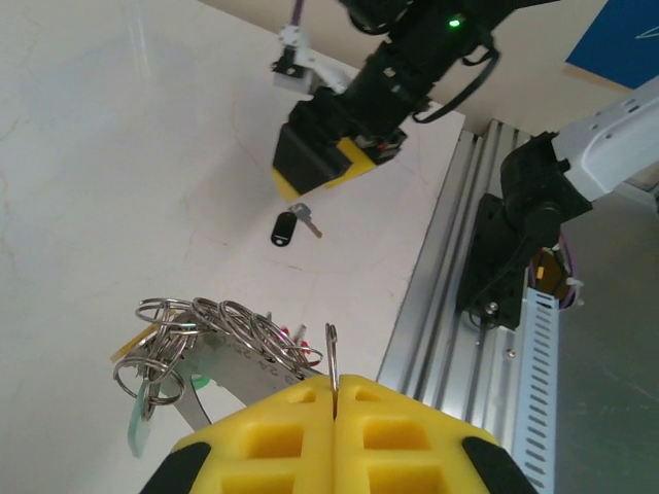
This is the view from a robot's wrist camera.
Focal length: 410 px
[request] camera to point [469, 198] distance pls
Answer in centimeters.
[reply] 56.1 cm.
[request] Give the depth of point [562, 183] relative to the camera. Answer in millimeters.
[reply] 367 mm.
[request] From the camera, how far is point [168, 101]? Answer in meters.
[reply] 0.539 m.
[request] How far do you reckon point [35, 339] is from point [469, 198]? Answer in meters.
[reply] 0.512 m.
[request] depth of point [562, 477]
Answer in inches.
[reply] 13.9 in.
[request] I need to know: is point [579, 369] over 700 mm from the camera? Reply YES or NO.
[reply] NO.
